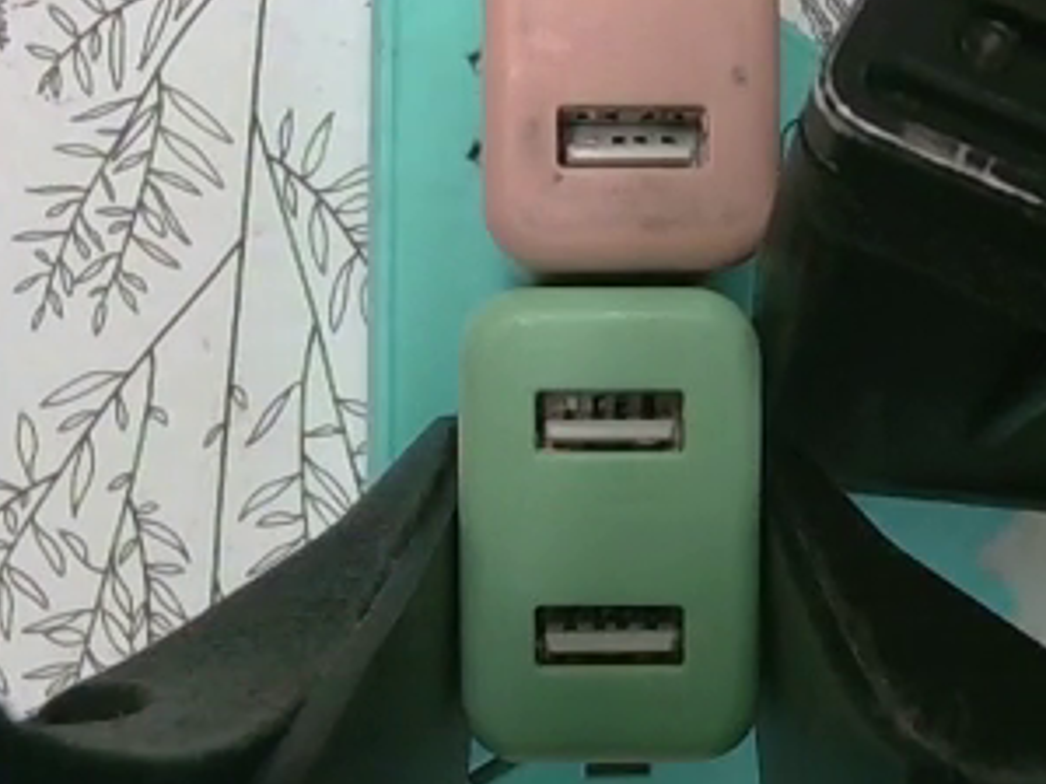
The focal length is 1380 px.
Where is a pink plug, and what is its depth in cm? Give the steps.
Position in the image: (627, 22)
Edge pixels: (481, 40), (778, 40)
Size in the image = 778 - 481 = 297 px
Real size ~ 2.5 cm
Depth = focal length * real size / size in the image = 1380 * 2.5 / 297 = 11.6 cm
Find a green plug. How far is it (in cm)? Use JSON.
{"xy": [610, 516], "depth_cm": 11.5}
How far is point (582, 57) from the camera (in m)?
0.116
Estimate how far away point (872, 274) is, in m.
0.121
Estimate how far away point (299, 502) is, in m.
0.184
